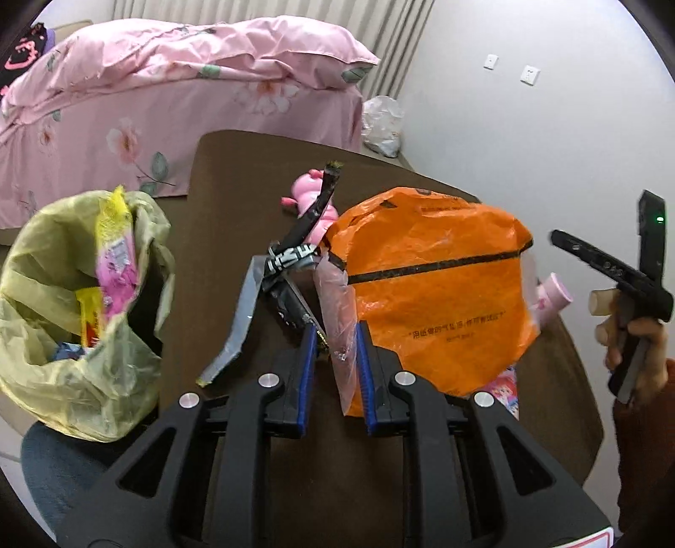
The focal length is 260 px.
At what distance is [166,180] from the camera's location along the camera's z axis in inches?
17.69

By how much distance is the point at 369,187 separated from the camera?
0.329 meters

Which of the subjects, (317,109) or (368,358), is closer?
(368,358)

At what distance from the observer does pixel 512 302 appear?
12.9 cm

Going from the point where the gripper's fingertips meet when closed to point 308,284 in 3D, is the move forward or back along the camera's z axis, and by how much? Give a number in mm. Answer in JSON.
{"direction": "forward", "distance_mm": 50}

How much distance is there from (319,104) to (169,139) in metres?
0.301

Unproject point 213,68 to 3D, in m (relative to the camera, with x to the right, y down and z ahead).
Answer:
(-0.209, -0.345, 0.310)

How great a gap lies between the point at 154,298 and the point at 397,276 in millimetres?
175

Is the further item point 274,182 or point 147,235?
point 274,182

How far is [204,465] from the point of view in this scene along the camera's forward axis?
0.049 m

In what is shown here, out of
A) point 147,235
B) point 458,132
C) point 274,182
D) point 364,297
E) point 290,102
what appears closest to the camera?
point 364,297

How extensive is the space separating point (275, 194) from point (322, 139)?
263 millimetres

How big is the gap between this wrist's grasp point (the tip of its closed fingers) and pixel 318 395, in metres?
0.040

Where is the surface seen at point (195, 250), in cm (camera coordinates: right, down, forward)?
(-10.3, -1.4, 17.2)

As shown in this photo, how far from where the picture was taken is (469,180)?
1.095m

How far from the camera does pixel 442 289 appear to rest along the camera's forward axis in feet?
0.429

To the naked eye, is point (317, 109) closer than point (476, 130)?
Yes

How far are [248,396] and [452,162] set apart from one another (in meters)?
1.463

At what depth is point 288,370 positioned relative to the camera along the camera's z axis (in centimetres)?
8.3

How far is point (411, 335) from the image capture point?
13.0 cm

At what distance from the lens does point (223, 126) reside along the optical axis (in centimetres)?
39.8

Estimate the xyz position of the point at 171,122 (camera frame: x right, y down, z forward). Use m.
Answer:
(-0.312, -0.280, 0.363)

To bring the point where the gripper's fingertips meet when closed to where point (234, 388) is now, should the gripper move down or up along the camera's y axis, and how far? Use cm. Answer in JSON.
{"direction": "down", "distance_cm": 3.0}

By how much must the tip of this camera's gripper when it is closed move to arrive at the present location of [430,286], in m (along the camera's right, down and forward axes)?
(0.051, -0.025, 0.000)

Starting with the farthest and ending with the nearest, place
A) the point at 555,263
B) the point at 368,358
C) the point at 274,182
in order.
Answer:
the point at 555,263 > the point at 274,182 > the point at 368,358

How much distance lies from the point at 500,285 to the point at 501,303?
11 mm

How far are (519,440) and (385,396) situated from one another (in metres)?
0.044
